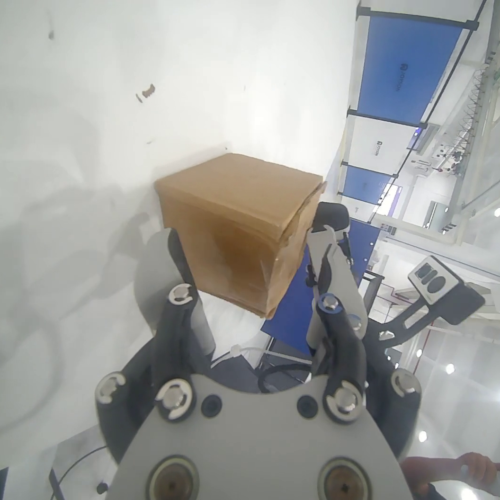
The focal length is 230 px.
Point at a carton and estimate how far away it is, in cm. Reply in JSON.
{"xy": [232, 193], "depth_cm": 12.5}
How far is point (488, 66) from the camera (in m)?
3.820
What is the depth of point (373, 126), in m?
3.330
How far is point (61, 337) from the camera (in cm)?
11.3
